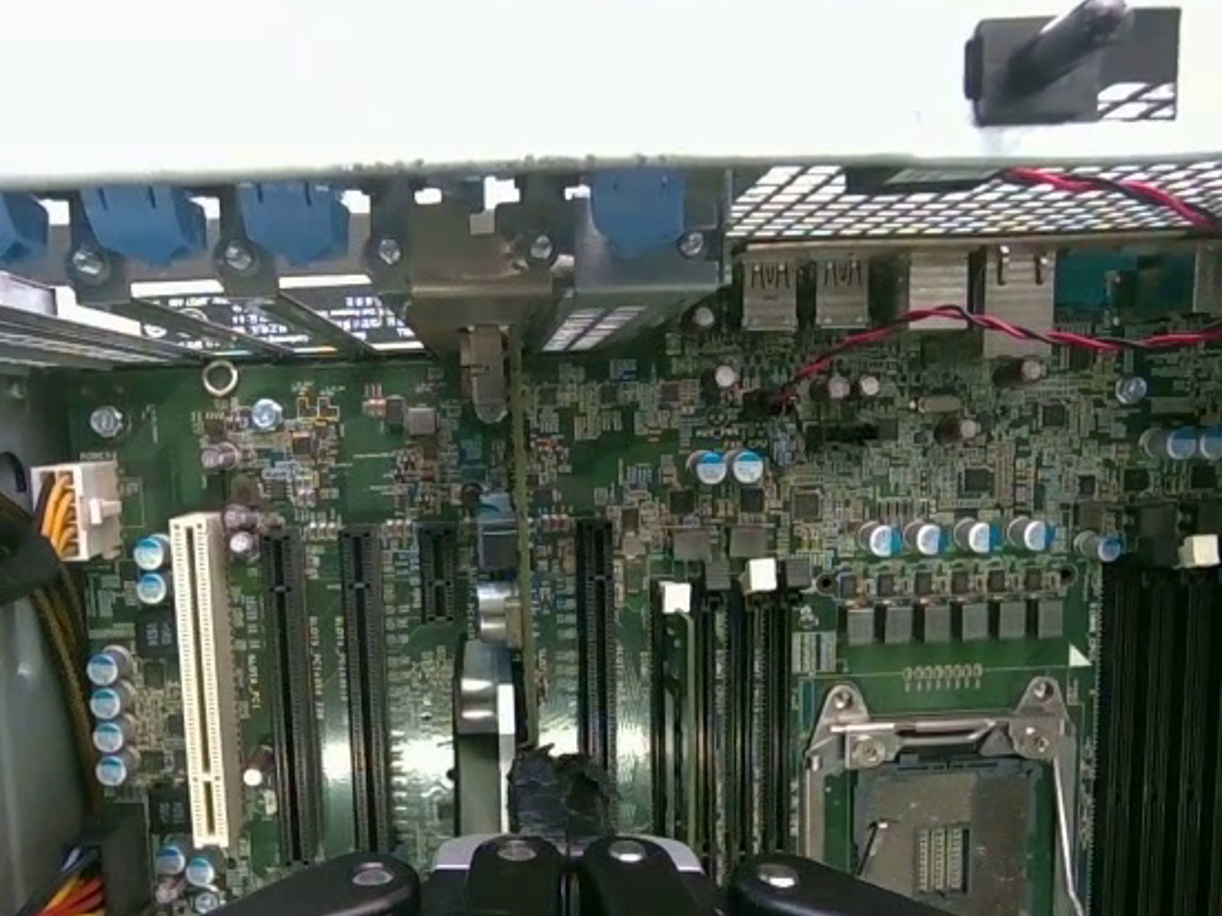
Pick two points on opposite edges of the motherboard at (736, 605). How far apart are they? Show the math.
True span ≈ 27.4 cm
Endpoints: (85, 581), (1102, 619)
Span in the image = √((1102 - 85)² + (619 - 581)²) = 1018 px
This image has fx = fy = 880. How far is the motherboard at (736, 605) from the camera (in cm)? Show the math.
Distance from the camera = focal length × true span / span in the image = 880 × 27.4 / 1018 = 23.7 cm
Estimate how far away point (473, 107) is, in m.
0.076
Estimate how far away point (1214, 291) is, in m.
0.206
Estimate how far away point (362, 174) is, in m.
0.079
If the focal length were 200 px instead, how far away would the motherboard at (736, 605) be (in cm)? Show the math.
Distance from the camera = focal length × true span / span in the image = 200 × 27.4 / 1018 = 5.4 cm
